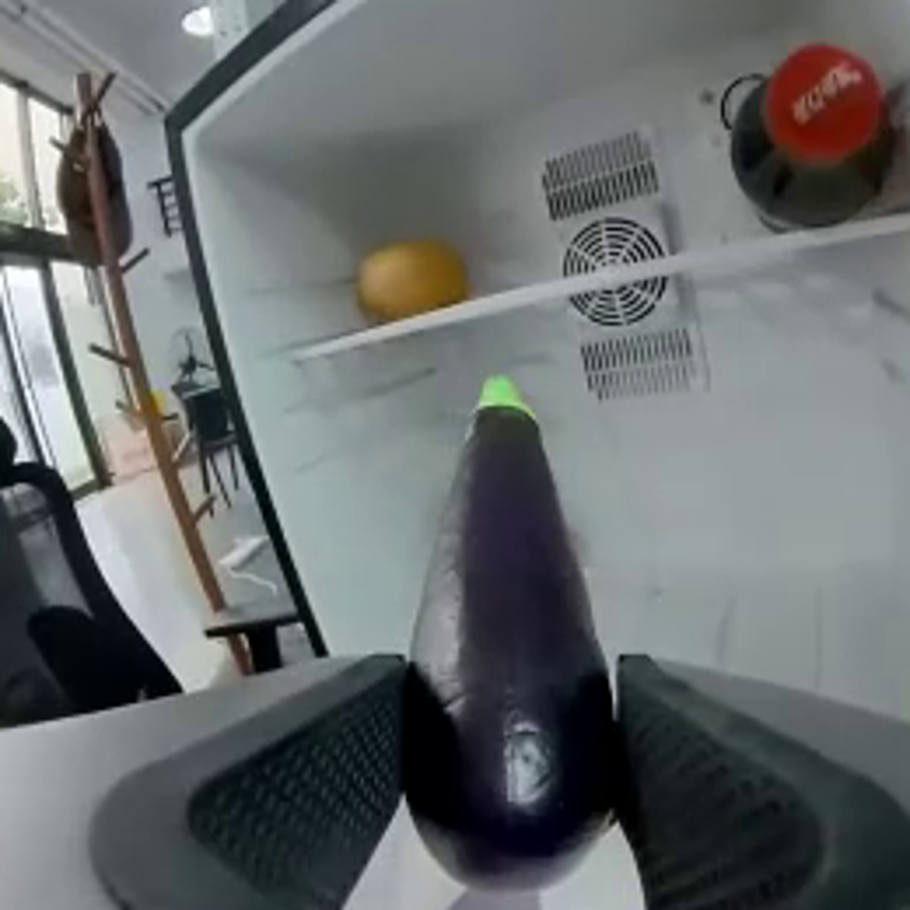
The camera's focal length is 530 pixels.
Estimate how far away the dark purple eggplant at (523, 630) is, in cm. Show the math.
Real size ≈ 3.9 cm
Edge pixels: (412, 649), (592, 619)
Size in pixels = √((592 − 412)² + (649 − 619)²) = 182 px
Distance from the camera = focal length × real size / size in pixels = 530 × 3.9 / 182 = 11.4 cm
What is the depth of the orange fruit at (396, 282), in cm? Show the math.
Real size ≈ 8.0 cm
Edge pixels: (354, 293), (463, 266)
Size in pixels = √((463 − 354)² + (293 − 266)²) = 112 px
Distance from the camera = focal length × real size / size in pixels = 530 × 8.0 / 112 = 37.9 cm
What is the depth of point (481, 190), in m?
0.422
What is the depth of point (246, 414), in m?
0.317
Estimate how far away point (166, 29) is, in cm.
412.3
